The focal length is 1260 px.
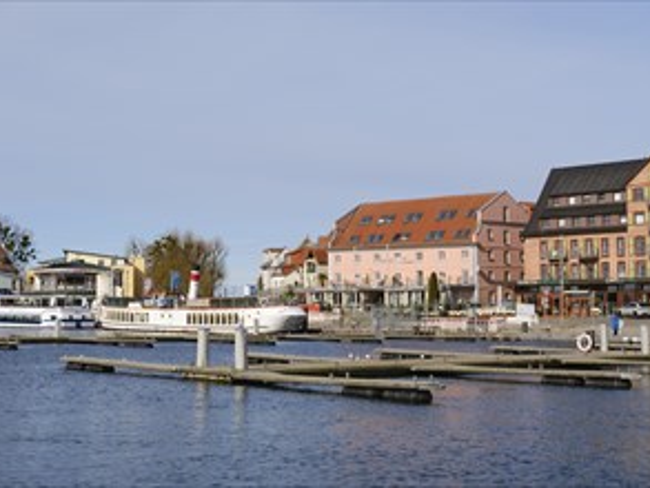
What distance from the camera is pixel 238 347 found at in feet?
161

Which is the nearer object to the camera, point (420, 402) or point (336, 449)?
point (336, 449)

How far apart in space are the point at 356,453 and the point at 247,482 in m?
4.80

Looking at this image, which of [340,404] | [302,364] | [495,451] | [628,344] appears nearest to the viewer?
[495,451]

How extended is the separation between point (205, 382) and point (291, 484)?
78.5ft

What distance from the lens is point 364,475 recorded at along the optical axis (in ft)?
89.2

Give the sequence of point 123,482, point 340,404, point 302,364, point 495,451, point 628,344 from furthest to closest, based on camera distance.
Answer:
1. point 628,344
2. point 302,364
3. point 340,404
4. point 495,451
5. point 123,482

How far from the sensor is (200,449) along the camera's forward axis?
31160 millimetres

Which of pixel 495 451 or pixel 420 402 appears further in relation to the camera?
pixel 420 402

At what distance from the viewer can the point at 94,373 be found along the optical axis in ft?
186

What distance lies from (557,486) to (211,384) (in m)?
24.7

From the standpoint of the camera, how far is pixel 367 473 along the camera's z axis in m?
27.5

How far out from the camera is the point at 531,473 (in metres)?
27.6

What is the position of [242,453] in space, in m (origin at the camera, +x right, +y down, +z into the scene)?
(-1.99, 5.07, 30.43)

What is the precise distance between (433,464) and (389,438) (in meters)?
4.66

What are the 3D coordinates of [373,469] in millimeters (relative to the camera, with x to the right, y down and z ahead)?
(1076, 4994, 28028)

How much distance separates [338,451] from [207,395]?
14487mm

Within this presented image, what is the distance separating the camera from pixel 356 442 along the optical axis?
3241 cm

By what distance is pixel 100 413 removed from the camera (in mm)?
39228

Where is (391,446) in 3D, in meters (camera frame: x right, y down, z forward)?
(1.65, 5.06, 31.53)

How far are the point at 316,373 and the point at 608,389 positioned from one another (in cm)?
1122

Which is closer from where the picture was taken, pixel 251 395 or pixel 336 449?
pixel 336 449

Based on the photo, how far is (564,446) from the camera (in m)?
31.7
